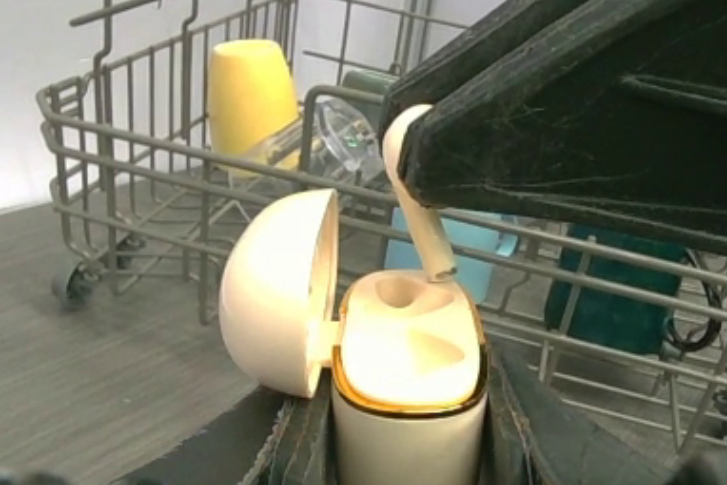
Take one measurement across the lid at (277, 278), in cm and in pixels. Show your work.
Real size ≈ 2.7 cm
Opposite edges: (276, 388), (279, 200)
Size in pixels = √((279 - 276)² + (388 - 200)²) = 188 px
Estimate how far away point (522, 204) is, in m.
0.12
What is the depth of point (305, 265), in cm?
9.6
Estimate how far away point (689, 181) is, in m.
0.13
